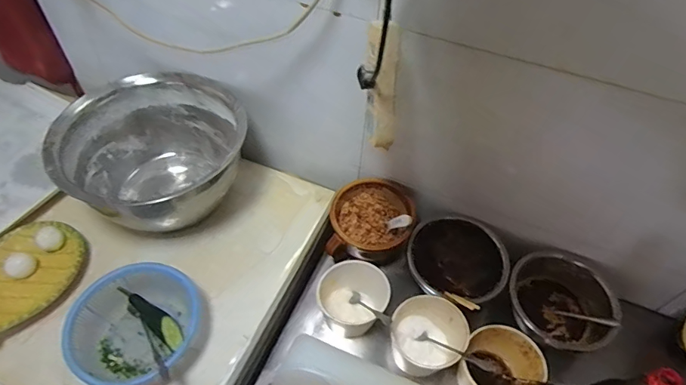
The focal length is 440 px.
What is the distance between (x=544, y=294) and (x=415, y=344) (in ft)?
0.863

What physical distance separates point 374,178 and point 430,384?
0.361 metres

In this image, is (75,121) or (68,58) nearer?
(75,121)

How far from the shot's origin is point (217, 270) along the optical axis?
0.730m

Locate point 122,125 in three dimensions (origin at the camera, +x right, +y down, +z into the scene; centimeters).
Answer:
(-41.0, -12.4, 81.2)

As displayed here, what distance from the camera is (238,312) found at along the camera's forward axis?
2.247 feet

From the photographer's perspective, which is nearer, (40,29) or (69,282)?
(69,282)

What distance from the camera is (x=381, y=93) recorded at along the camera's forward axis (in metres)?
0.569

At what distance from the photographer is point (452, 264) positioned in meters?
0.739

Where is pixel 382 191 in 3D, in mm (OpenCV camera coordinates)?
(75, -2, 826)

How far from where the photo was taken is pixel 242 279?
725mm

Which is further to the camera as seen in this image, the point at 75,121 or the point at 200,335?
the point at 75,121

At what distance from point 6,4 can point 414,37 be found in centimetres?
75.6

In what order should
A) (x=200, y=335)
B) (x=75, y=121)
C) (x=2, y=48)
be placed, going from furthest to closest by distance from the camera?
(x=2, y=48) → (x=75, y=121) → (x=200, y=335)

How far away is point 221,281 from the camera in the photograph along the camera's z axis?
72.1 cm

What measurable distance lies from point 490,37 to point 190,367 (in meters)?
0.616

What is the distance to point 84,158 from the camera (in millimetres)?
757

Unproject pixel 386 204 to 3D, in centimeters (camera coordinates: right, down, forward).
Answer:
(8.2, 2.2, 82.6)

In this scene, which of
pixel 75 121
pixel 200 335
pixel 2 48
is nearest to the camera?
pixel 200 335

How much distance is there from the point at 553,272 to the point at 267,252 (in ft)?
1.675

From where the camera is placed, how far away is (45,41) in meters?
0.902

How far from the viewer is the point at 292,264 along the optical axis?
751mm

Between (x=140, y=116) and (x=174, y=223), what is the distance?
0.796ft
